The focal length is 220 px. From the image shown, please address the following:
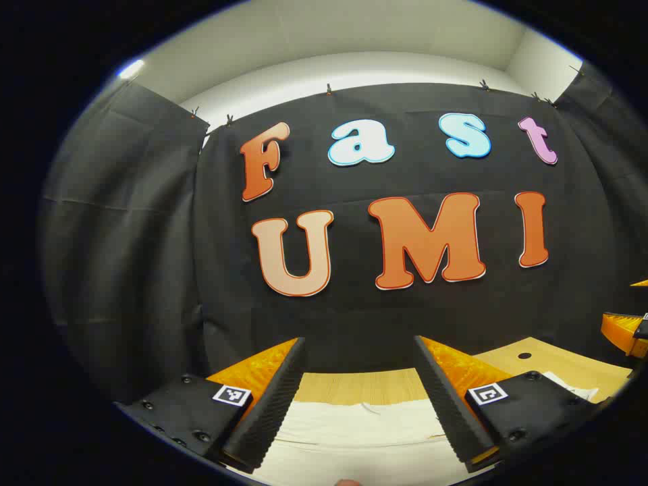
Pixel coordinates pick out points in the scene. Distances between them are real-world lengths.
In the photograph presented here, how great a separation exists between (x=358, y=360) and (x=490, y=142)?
3.431 ft

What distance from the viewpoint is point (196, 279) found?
77.2 centimetres

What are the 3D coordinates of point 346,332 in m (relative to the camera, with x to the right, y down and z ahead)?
(0.067, 0.340, 0.664)

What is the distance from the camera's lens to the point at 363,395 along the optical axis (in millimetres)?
515

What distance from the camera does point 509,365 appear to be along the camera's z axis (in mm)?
396

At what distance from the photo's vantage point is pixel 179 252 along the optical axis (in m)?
0.742

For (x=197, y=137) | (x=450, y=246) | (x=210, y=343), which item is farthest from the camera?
(x=197, y=137)

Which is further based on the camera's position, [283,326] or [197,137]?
[197,137]

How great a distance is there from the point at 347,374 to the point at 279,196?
789 millimetres

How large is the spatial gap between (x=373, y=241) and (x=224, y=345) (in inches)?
28.71

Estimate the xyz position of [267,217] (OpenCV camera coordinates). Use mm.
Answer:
(-207, -106, 764)

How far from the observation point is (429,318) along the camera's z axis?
59.8 centimetres

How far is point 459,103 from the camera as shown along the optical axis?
23.23 inches

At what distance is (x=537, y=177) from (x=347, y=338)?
981 mm

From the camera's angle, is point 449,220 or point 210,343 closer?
point 449,220

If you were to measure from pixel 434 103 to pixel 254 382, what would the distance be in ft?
3.370

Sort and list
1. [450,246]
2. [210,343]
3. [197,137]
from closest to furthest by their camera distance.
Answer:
[450,246]
[210,343]
[197,137]

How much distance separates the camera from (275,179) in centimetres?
77.3

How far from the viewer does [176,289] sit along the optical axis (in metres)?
0.683

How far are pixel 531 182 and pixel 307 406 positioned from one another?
3.793 feet

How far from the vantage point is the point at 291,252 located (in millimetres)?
723

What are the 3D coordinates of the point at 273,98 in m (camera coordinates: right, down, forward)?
(-0.313, -0.863, 0.890)

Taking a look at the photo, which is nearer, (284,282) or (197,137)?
(284,282)
